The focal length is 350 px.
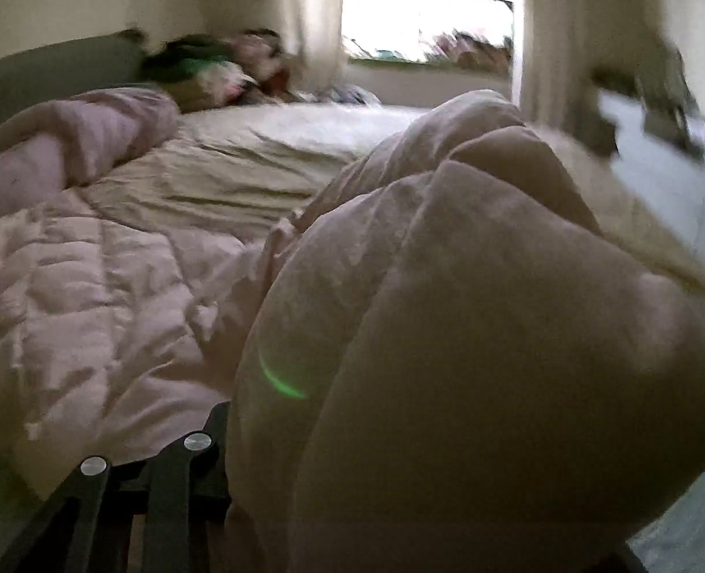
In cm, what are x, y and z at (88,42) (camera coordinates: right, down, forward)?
(-135.4, -131.9, 112.0)

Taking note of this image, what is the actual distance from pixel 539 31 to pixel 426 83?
954mm

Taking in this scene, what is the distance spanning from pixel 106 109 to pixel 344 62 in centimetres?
180.4

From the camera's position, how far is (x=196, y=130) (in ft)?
3.719

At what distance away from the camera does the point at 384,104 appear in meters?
2.334

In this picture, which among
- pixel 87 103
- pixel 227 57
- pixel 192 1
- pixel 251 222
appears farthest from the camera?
pixel 192 1

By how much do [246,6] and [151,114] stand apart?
1.917m

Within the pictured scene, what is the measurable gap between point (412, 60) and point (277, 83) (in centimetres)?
100.3

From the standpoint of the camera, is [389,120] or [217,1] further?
[217,1]

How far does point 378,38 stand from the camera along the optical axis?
2423 millimetres

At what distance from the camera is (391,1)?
2312mm

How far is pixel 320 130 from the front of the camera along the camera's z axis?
3.200 feet

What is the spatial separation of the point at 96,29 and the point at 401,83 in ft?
6.818

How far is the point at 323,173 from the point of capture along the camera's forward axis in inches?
25.29

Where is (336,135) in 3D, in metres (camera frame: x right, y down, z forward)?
(-0.039, -0.416, 0.910)

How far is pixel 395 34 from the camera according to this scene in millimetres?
2477

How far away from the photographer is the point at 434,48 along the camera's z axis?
2.160 metres

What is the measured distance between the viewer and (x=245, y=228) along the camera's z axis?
47.8cm

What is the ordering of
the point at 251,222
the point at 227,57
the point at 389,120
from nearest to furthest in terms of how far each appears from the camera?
the point at 251,222
the point at 389,120
the point at 227,57

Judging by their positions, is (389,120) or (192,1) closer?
(389,120)

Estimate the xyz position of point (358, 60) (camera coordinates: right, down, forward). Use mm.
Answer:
(76, -1652, 2199)

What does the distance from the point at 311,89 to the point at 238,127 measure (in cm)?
129.9

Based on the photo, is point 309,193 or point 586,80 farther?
point 586,80
